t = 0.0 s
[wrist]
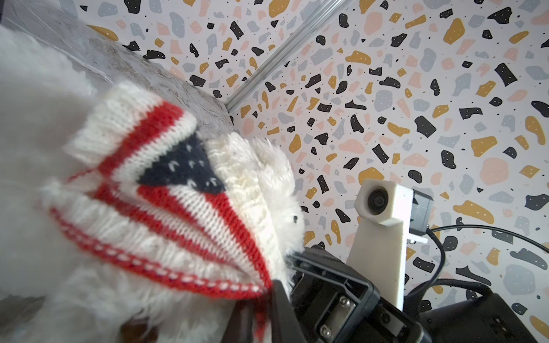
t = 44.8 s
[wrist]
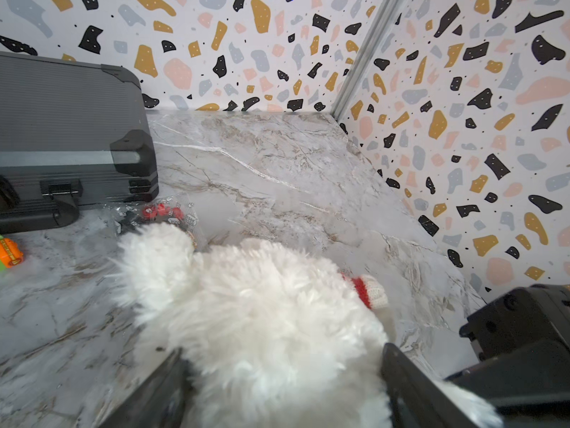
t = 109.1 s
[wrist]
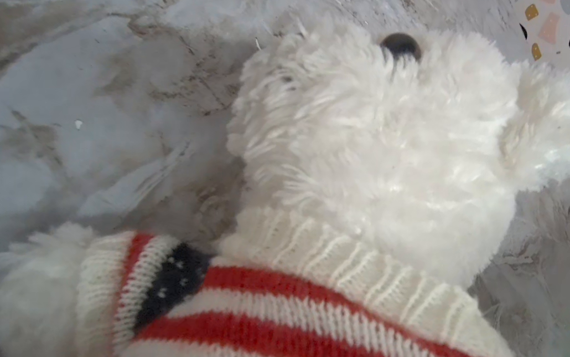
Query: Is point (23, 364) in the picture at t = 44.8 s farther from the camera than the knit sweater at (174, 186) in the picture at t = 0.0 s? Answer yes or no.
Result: Yes
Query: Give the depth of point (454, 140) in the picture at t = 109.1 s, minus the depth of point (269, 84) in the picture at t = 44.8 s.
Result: -52.8 centimeters
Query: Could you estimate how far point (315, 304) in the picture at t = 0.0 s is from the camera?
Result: Roughly 14.3 centimeters
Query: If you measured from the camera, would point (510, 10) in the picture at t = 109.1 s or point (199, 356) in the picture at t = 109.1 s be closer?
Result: Point (199, 356) in the picture at t = 109.1 s
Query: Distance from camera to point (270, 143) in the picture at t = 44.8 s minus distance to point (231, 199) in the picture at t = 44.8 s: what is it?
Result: Roughly 13.8 centimeters
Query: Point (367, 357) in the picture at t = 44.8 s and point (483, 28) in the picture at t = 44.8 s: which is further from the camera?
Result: Point (483, 28) in the picture at t = 44.8 s
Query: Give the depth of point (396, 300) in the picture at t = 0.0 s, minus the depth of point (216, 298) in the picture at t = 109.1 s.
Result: 5.1 centimeters
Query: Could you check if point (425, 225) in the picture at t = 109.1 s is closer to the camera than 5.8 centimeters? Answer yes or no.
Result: No
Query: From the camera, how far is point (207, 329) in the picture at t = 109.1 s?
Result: Roughly 9.5 centimeters
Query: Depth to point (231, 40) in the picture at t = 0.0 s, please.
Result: Roughly 63.3 centimeters
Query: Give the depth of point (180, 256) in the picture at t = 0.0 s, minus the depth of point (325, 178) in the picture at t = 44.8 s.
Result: -50.6 centimeters
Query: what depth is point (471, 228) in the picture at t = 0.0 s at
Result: Roughly 55.0 centimeters
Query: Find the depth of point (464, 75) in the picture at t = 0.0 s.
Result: Roughly 59.1 centimeters
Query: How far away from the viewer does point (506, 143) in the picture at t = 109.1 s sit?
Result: Roughly 12.1 centimeters
